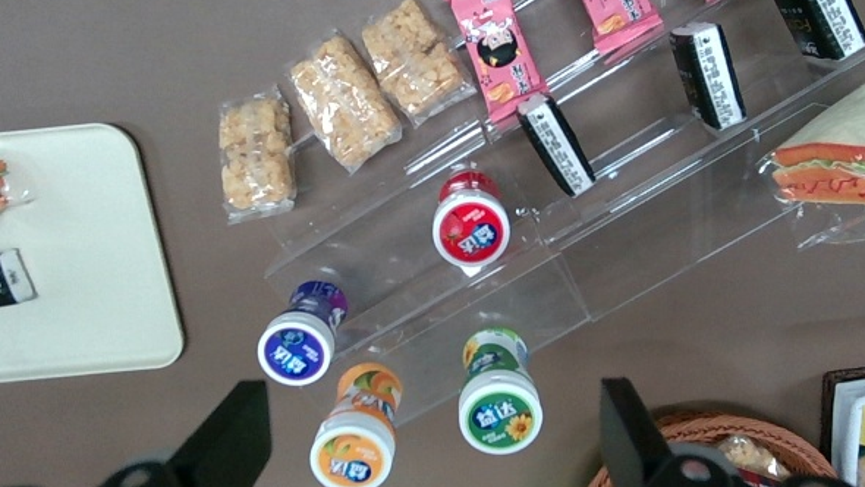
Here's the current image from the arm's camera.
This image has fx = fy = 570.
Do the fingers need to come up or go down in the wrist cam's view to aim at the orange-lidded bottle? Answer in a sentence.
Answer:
In the camera picture, the jaws need to travel toward the orange-lidded bottle by going down.
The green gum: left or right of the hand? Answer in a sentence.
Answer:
To center on the green gum, the arm must translate right.
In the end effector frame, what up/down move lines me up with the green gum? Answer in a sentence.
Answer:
In the end effector's frame, the green gum's up/down displacement from the approach line is 11.5 centimetres down.
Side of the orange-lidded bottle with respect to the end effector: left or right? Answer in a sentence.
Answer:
Horizontally, the orange-lidded bottle is offset from the gripper to the left.
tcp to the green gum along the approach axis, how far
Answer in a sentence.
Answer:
The approach depth from the fingertips to the green gum is about 19.9 centimetres.
